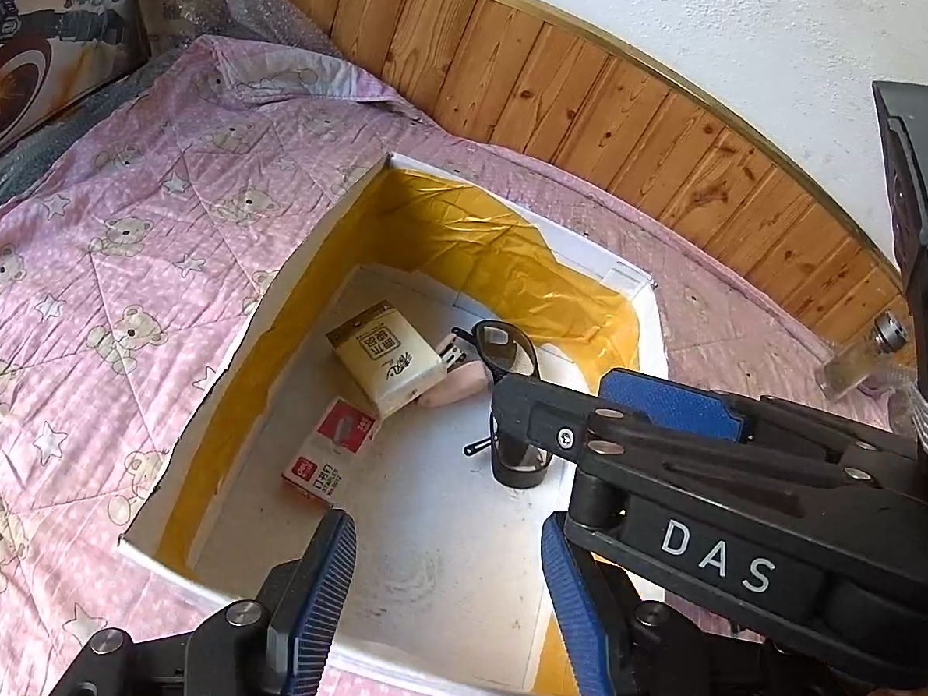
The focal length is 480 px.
The small red-and-white carton @ column 319, row 468 has a width of 3.5 centimeters.
